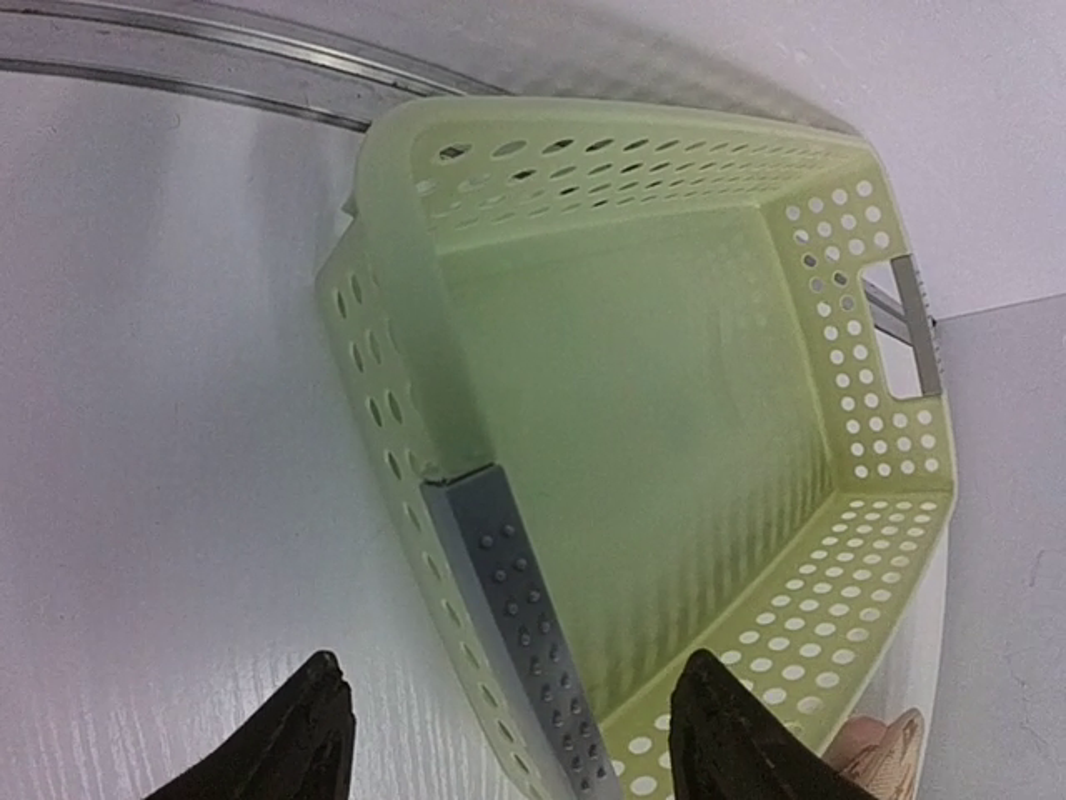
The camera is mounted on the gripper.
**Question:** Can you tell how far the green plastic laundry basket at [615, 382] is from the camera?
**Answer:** ~22.1 centimeters.

